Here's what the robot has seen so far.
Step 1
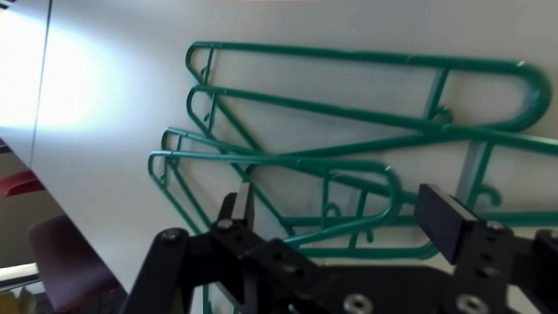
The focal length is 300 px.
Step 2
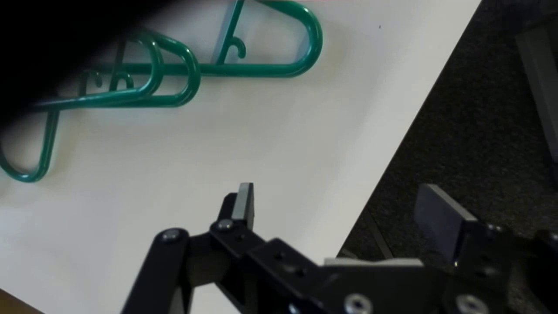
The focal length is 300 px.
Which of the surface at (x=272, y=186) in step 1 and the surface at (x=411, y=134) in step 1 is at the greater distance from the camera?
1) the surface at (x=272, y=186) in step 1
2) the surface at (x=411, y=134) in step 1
1
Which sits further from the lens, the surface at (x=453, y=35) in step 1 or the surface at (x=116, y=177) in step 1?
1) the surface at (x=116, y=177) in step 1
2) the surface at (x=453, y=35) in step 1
1
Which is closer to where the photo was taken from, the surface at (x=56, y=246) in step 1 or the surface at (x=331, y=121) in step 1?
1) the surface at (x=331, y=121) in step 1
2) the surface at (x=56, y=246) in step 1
1
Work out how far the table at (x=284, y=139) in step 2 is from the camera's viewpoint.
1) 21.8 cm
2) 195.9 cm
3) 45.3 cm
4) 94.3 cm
1
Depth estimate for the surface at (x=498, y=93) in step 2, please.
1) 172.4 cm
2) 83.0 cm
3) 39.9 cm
2
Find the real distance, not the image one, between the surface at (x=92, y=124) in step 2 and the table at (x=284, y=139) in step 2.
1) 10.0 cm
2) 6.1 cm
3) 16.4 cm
3
